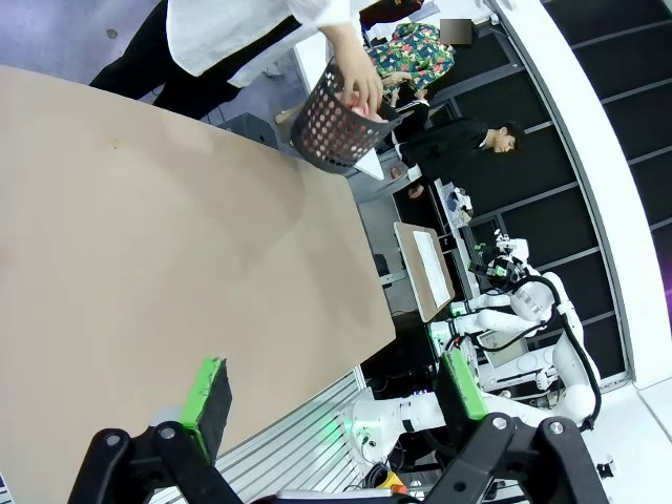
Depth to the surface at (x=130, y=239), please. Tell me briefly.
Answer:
1.6 feet from the camera.
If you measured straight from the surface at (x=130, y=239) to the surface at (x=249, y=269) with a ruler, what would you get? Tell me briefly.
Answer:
roughly 0.9 feet
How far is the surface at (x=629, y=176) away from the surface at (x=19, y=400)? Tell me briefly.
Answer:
About 16.2 feet, straight-line.
